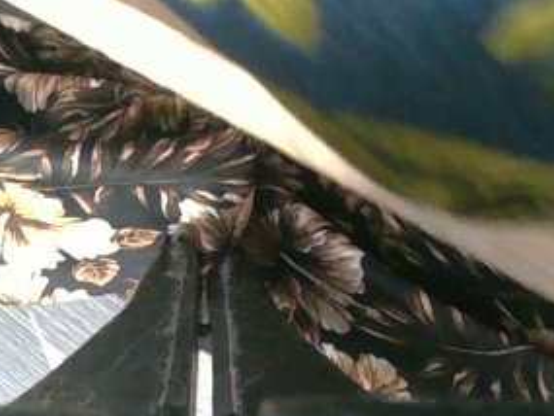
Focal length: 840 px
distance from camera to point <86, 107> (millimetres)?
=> Close to 131 millimetres.
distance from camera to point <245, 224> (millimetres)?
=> Roughly 128 millimetres from the viewpoint.
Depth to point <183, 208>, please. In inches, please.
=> Somewhere near 5.0 inches.
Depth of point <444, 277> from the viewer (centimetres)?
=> Its depth is about 12.2 centimetres.
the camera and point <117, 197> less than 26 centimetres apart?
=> yes
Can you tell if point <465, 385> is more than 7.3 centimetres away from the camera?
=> yes
